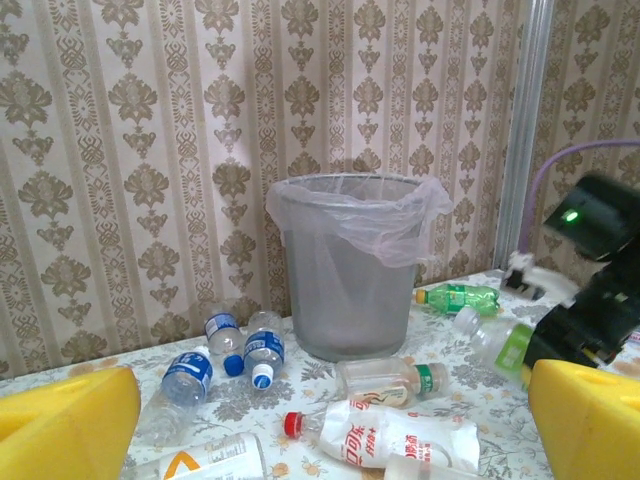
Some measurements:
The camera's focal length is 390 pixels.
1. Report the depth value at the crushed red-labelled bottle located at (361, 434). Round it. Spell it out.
Forty-six centimetres.
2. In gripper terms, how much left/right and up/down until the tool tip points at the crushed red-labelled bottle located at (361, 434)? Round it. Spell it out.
Right by four centimetres / down by thirty-four centimetres.
